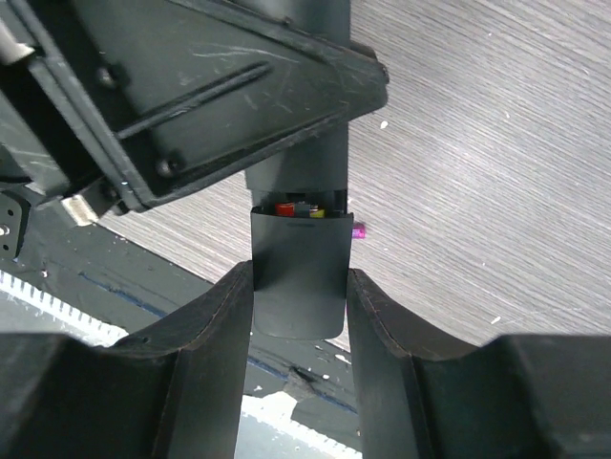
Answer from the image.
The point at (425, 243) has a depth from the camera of 11.5 inches.
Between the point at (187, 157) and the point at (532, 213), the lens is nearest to the point at (187, 157).
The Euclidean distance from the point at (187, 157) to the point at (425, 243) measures 8.6 inches.
